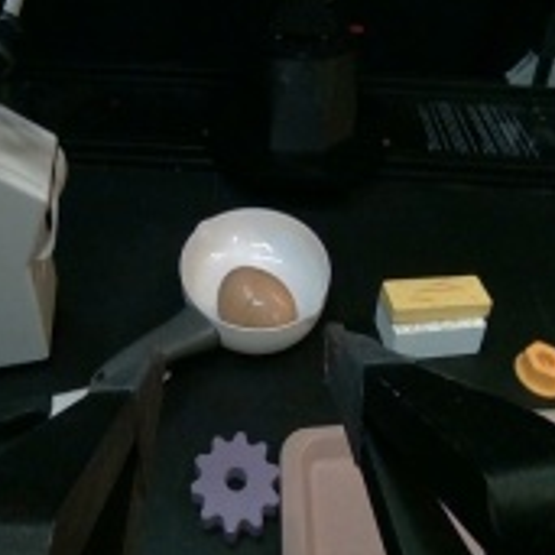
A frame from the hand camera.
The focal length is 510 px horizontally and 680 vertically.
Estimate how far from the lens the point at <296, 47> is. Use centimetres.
48.5 cm.
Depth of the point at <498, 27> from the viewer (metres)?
0.663 m.
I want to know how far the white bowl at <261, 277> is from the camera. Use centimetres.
37.1 cm.
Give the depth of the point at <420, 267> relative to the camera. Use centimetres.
44.0 cm.
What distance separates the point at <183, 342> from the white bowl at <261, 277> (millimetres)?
72 mm.
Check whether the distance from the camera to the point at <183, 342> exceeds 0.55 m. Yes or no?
No.
